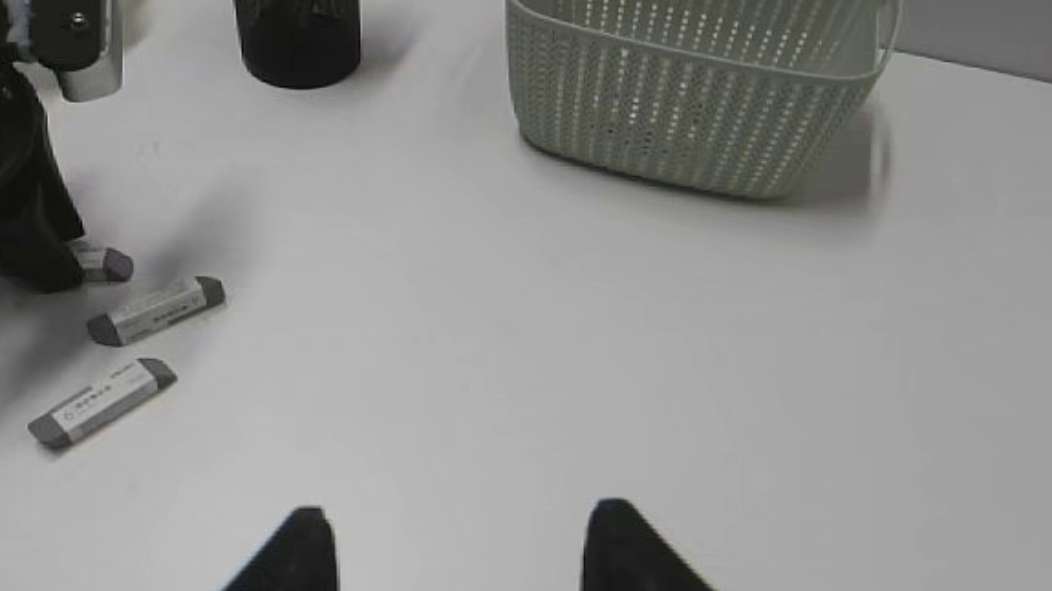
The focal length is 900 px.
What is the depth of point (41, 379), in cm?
41.3
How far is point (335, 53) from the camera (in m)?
0.563
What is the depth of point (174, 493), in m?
0.381
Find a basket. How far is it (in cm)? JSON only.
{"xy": [719, 88], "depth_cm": 46.1}
